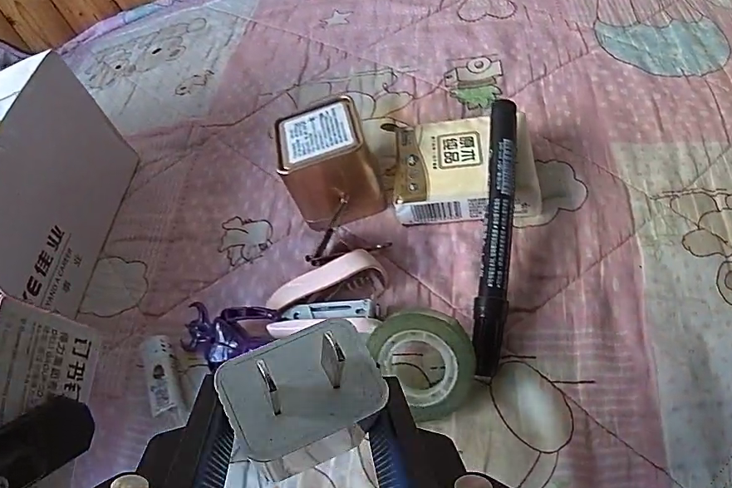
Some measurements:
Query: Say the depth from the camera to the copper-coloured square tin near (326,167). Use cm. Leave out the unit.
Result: 25.4
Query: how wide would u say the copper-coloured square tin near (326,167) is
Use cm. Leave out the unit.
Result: 4.6
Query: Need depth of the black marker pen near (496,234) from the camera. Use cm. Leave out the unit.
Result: 21.7
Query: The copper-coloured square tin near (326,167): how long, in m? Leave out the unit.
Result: 0.066
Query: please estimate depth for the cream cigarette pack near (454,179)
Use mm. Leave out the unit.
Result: 245
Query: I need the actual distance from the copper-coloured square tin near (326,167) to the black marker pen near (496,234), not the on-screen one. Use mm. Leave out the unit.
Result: 90
